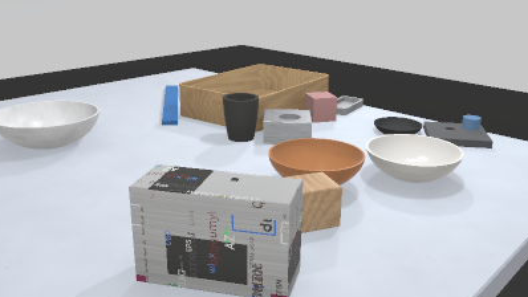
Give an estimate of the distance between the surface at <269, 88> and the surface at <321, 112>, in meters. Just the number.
0.218
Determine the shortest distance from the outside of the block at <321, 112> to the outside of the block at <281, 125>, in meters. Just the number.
0.044
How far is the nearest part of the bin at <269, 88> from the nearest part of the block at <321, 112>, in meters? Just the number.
0.010
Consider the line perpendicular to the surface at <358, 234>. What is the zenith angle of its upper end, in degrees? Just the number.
0
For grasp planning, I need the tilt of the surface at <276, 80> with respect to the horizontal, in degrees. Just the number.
90
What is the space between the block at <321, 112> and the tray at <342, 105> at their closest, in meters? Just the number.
0.011
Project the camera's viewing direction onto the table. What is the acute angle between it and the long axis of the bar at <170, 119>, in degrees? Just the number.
8
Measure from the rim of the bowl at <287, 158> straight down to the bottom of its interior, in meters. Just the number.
0.033
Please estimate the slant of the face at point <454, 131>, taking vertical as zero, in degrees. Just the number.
88
